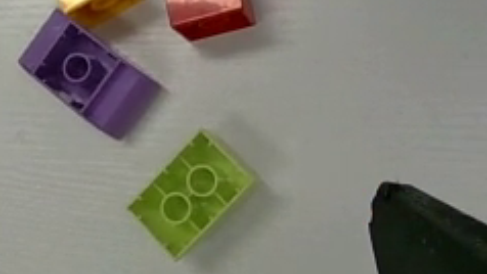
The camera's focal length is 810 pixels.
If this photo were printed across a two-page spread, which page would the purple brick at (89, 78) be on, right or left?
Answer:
left
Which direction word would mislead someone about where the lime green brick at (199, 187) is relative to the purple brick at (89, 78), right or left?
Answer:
left
